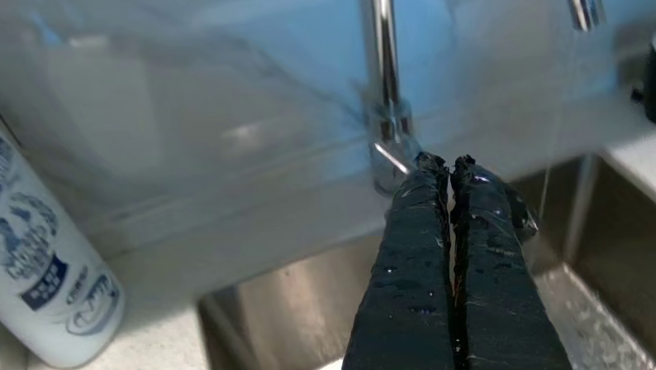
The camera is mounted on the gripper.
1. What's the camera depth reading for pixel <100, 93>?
52.3 cm.
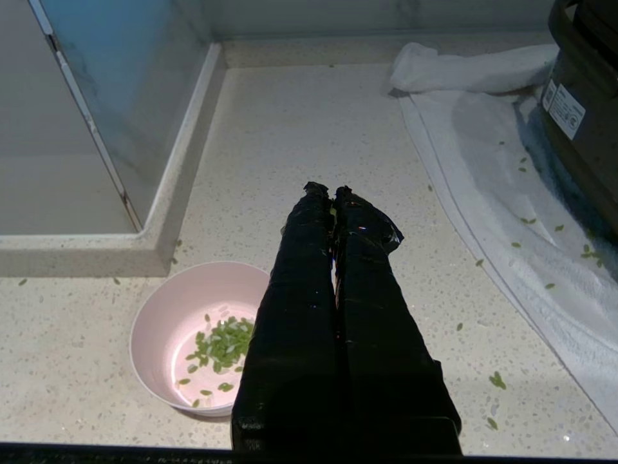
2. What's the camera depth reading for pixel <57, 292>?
37.0 cm.
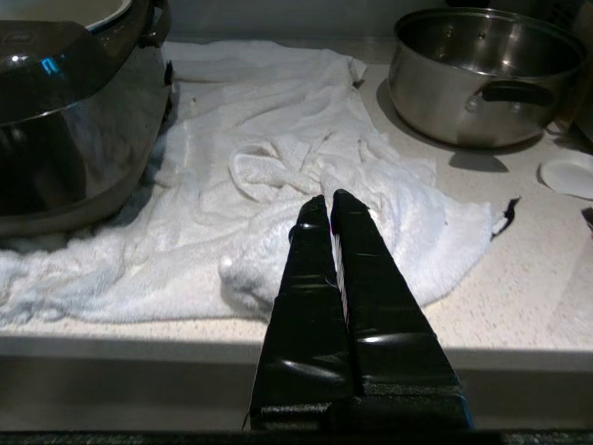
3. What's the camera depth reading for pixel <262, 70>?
64.8 cm.
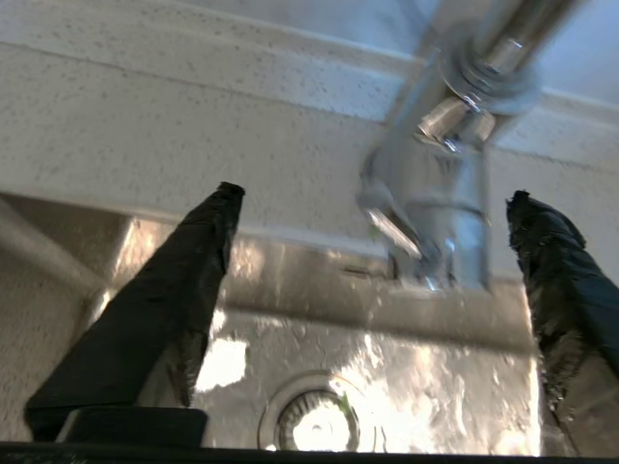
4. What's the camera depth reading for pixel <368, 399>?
41.0 cm.
